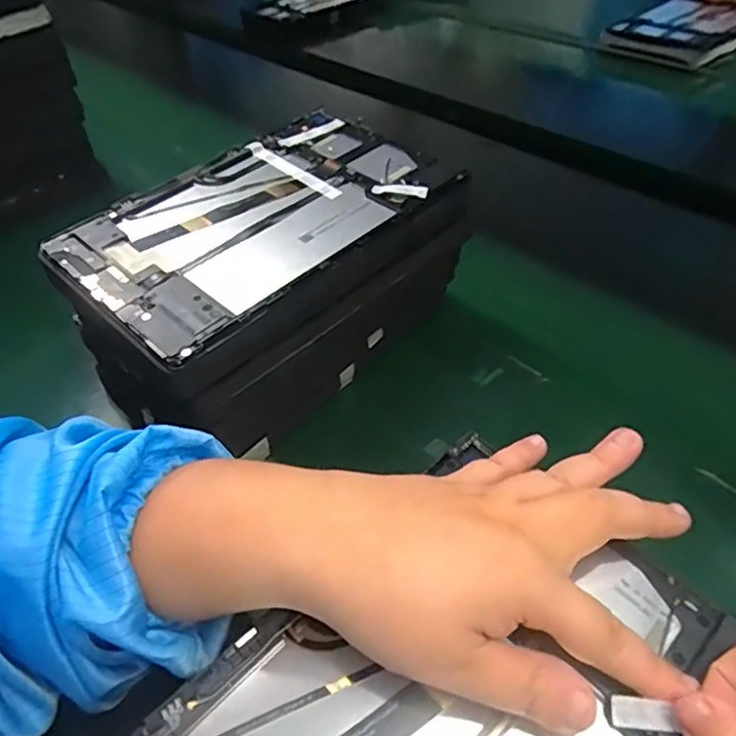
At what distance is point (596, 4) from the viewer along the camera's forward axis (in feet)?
5.088

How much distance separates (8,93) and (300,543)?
52.2 centimetres

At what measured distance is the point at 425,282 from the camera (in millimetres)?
418

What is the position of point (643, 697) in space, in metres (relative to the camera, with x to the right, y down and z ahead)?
(0.094, 0.113, 0.212)

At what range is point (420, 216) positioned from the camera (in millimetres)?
369

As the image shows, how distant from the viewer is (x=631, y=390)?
559 millimetres

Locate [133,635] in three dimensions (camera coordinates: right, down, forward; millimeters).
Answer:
(-82, 93, 201)

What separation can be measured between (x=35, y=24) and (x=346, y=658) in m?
0.570

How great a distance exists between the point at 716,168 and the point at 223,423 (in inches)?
46.87

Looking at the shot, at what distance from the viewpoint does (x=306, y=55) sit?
1024mm

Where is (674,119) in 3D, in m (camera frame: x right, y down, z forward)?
(0.610, -0.499, 1.223)

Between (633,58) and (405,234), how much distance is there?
2.370 ft

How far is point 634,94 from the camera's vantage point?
4.220 ft

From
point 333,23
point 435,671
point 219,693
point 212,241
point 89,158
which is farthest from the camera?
point 333,23

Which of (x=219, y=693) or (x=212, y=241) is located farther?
(x=212, y=241)

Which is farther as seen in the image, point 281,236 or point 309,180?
point 309,180

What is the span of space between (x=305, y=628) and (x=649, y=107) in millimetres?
1353

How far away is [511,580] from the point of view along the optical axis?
20.3cm

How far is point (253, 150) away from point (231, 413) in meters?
0.200

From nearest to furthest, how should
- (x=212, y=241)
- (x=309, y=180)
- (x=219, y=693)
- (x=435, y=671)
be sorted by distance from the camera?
(x=435, y=671), (x=219, y=693), (x=212, y=241), (x=309, y=180)

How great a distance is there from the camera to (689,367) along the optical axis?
55.2 cm

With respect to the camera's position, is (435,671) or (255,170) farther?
(255,170)

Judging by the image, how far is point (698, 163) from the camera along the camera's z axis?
1195mm
